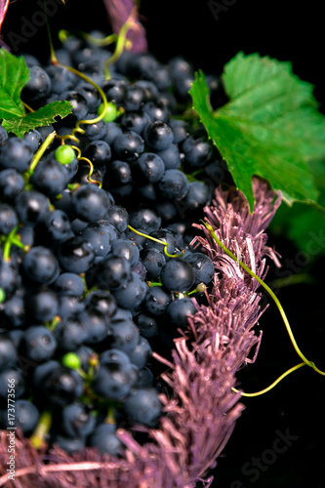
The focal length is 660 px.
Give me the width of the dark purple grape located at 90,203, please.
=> 0.6 inches.
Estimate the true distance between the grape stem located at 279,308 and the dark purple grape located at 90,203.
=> 3.9 inches.
